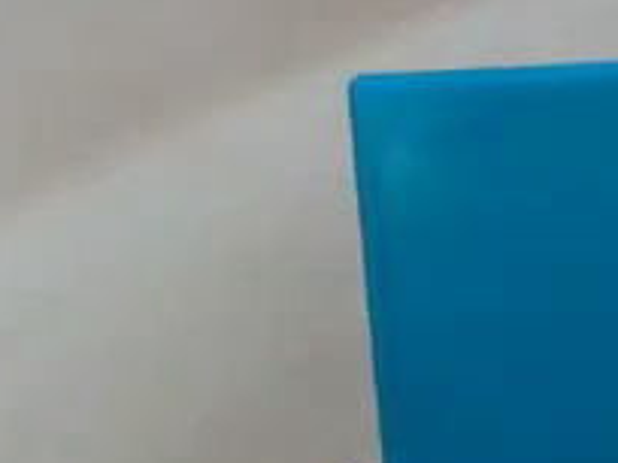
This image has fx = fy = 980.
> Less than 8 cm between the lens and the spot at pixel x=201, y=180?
no
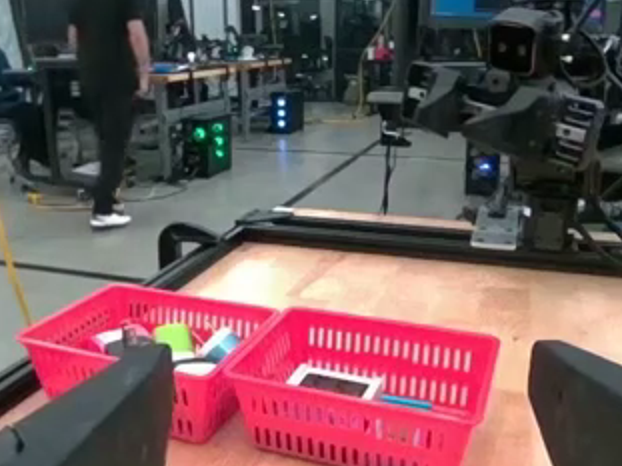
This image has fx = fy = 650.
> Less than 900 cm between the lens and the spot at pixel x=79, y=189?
yes
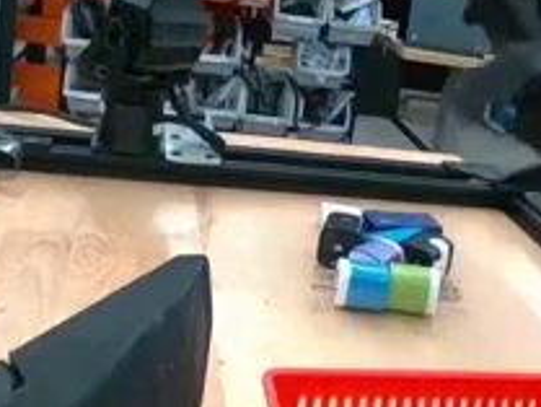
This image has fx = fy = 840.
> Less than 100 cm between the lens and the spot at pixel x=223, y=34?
no
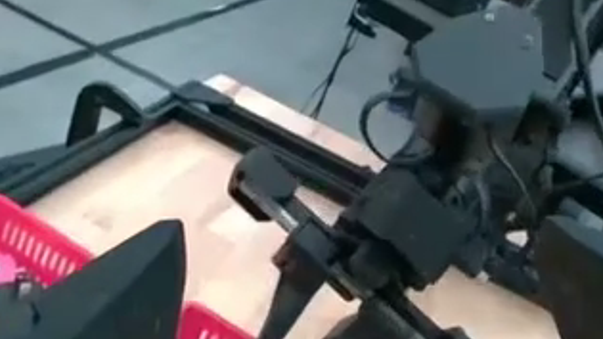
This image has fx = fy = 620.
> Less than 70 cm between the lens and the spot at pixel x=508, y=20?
yes
